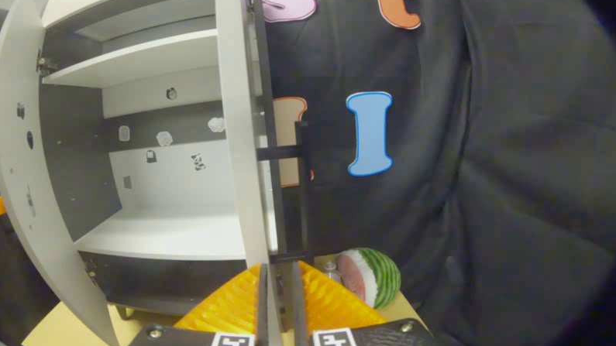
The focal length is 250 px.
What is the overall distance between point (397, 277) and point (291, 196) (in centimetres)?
44.6

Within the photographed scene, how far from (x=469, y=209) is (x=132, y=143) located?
1159mm

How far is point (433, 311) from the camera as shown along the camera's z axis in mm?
987

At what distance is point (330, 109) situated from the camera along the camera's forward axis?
2.415 feet

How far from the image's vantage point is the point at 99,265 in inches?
16.58

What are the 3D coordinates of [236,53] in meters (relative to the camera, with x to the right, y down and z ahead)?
(-0.036, -0.072, 0.115)

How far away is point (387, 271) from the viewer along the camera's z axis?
63.9 centimetres

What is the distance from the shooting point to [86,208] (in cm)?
43.3

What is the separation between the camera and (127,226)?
1.656 ft

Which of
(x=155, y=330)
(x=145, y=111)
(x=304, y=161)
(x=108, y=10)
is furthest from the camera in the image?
(x=145, y=111)

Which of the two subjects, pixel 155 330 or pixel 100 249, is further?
pixel 100 249

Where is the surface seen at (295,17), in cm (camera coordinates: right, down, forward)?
(-2.0, -54.2, 63.0)

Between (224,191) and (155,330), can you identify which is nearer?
(155,330)

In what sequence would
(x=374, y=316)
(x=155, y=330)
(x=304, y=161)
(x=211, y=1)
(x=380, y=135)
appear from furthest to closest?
(x=380, y=135), (x=211, y=1), (x=304, y=161), (x=374, y=316), (x=155, y=330)

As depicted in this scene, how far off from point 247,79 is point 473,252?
1.053 m

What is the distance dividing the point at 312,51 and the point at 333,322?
2.497ft

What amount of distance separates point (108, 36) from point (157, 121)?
348mm

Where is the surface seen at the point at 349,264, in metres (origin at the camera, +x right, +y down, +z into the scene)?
(0.138, 0.323, 0.729)

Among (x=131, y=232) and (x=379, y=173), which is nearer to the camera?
(x=131, y=232)

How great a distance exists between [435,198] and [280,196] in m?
0.733

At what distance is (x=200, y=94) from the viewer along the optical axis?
0.569 meters

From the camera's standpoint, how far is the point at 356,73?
0.706m

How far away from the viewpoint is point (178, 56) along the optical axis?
16.05 inches
